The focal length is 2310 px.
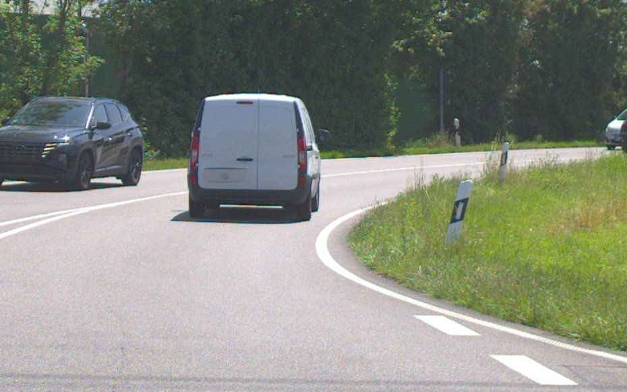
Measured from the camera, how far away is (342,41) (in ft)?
216

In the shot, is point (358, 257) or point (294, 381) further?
point (358, 257)

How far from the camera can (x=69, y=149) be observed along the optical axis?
130 feet

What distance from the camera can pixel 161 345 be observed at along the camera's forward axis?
15297 mm

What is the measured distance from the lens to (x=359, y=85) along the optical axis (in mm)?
66921

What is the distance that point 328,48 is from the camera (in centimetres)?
6486

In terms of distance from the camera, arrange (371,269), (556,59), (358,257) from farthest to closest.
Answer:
(556,59) > (358,257) > (371,269)

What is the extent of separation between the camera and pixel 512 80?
7611cm

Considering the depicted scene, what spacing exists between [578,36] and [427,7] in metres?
13.1

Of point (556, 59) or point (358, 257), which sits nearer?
point (358, 257)

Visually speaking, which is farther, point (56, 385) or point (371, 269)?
point (371, 269)

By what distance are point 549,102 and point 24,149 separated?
4208 centimetres

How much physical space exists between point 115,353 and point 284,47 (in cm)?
4783

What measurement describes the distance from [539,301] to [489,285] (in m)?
1.37

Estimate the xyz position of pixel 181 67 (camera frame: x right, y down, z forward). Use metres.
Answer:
(-3.43, -3.30, 59.83)

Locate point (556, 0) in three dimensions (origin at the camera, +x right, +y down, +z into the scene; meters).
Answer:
(8.16, -6.53, 77.92)

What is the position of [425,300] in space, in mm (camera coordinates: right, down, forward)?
(956, 884, 19811)

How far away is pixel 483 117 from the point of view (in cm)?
7548

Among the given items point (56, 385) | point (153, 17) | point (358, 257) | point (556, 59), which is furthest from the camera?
point (556, 59)

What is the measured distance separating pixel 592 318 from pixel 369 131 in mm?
49349

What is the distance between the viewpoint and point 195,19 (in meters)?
58.3

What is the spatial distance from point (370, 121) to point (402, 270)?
142 ft

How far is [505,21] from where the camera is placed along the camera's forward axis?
246 feet
